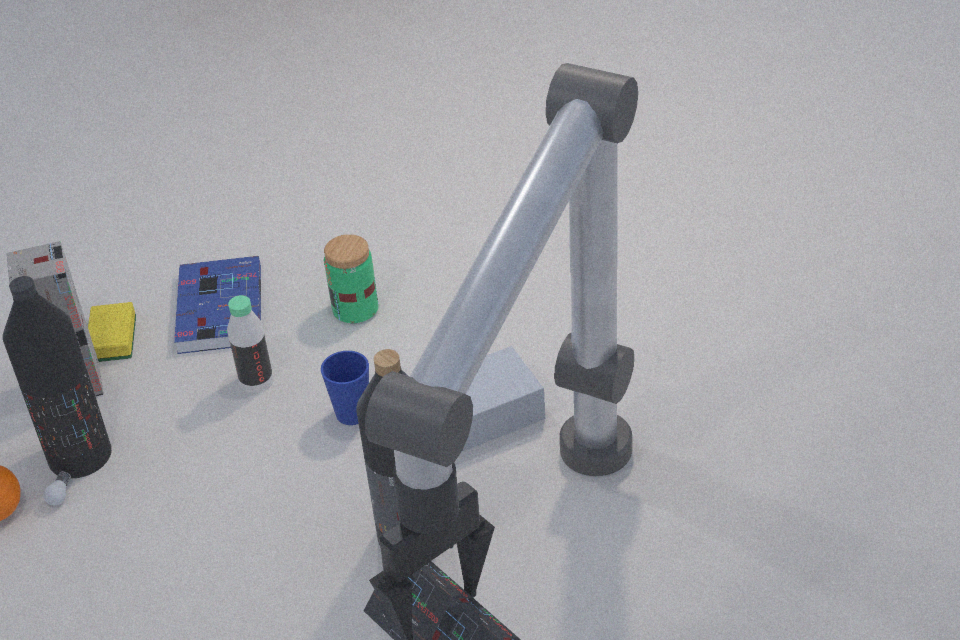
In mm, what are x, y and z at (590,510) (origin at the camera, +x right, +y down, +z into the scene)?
(143, 246, 2006)

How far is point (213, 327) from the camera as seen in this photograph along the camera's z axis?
2283mm

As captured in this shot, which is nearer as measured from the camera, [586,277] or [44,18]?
[586,277]

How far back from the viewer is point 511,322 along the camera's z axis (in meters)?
2.286

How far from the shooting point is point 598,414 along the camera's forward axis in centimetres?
199.6

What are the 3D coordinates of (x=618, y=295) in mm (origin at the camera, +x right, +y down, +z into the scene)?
(207, -37, 2316)

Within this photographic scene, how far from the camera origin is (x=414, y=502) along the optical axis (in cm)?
154.2

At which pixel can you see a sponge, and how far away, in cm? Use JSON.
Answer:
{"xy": [112, 330], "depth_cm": 228.4}

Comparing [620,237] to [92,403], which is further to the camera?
[620,237]

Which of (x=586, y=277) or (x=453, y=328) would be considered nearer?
(x=453, y=328)

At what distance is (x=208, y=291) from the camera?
7.695 ft

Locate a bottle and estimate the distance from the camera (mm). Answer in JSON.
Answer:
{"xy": [55, 383], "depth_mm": 1992}

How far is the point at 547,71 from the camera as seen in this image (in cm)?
278.0

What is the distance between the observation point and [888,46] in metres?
2.770

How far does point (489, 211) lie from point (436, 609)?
931mm

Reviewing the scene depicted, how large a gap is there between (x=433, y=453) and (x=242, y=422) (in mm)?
754

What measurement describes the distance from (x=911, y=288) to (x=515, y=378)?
2.054 feet

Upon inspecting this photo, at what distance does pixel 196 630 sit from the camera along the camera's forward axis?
74.90 inches

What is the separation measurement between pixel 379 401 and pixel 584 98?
0.429 metres
